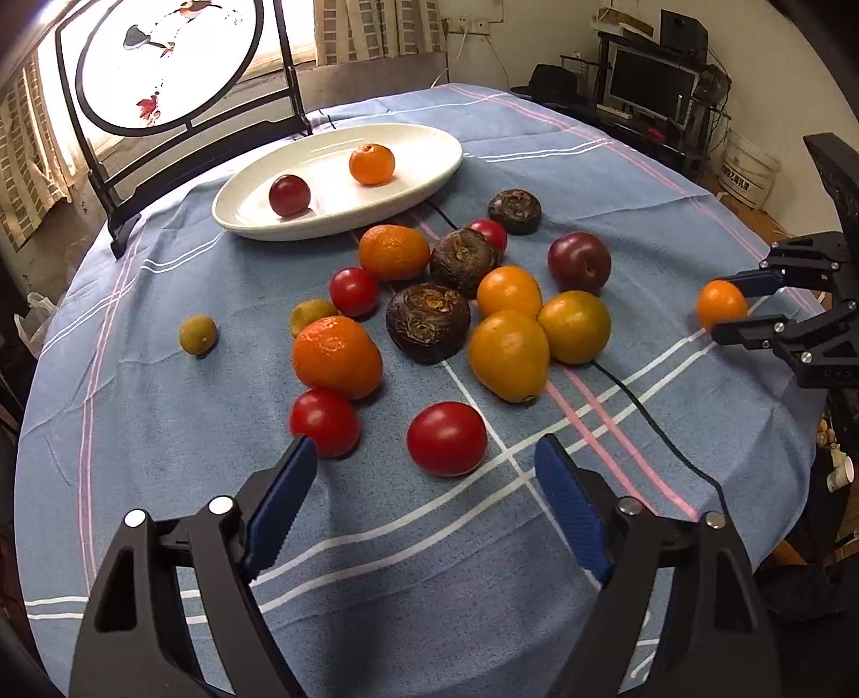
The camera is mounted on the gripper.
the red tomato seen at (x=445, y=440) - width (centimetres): 3
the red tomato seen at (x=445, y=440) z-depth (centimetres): 12
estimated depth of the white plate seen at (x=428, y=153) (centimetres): 31
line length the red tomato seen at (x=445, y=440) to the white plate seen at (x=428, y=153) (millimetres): 316
